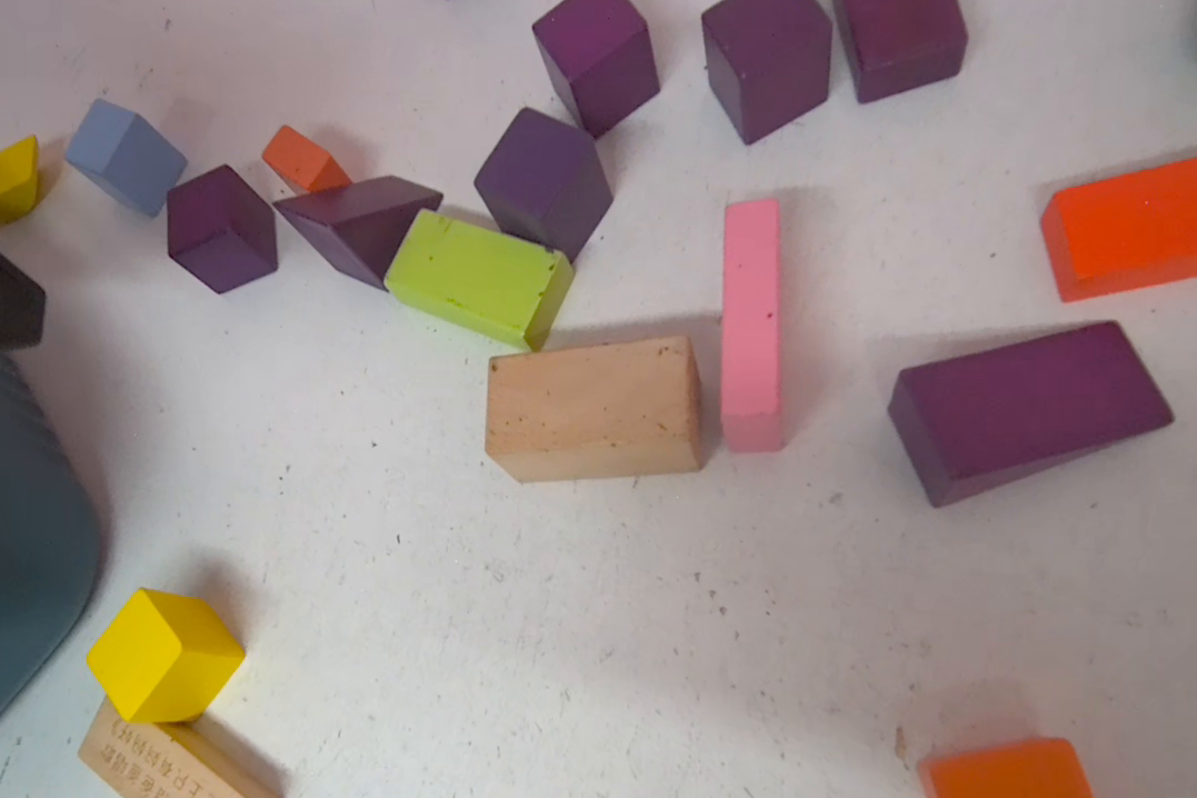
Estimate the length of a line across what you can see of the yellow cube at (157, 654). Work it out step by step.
Actual size ≈ 4.2 cm
Endpoints: (114, 619), (213, 700)
Size in the image = √((213 - 114)² + (700 - 619)²) = 128 px
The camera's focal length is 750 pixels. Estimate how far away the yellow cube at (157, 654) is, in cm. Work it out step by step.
Distance from the camera = focal length · actual size / size in the image = 750 · 4.2 / 128 = 24.6 cm
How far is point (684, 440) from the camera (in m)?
0.205
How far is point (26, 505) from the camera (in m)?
0.261
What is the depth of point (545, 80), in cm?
28.8
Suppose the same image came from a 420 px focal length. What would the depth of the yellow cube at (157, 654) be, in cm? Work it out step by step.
Distance from the camera = focal length · actual size / size in the image = 420 · 4.2 / 128 = 13.8 cm
